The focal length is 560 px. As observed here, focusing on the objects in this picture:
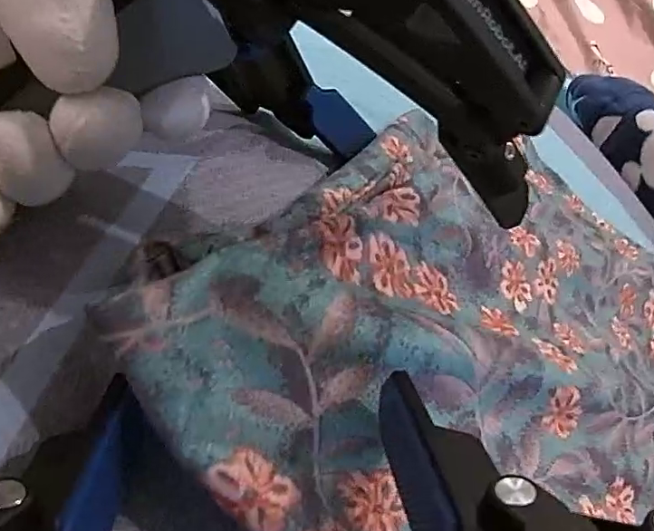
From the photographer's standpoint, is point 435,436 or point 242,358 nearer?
point 435,436

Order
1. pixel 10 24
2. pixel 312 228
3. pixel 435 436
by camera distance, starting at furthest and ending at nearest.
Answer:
pixel 312 228
pixel 435 436
pixel 10 24

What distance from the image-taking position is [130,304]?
0.112 meters

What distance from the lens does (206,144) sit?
17.7 cm

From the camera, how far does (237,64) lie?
0.185 meters

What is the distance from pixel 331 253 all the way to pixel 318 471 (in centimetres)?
5.5

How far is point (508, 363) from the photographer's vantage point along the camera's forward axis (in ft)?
0.535

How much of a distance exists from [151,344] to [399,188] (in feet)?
0.325

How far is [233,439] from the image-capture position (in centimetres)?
10.7

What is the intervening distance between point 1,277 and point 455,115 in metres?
0.105

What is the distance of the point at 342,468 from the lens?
4.47 inches

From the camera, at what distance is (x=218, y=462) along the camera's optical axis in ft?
0.337

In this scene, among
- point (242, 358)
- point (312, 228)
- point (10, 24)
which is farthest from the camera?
point (312, 228)

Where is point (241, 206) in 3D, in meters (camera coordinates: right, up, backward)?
(-0.026, 0.018, -0.165)

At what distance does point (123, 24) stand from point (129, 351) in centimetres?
6.7

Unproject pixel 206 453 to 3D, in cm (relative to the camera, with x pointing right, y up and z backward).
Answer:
(-2.3, -3.7, -10.3)

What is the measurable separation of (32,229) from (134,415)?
0.056 meters

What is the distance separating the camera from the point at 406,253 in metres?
0.160

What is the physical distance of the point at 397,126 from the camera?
0.681 feet

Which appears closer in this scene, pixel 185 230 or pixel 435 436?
pixel 435 436

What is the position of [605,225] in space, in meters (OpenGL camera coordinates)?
(0.163, 0.022, -0.295)

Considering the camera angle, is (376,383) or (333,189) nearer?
(376,383)
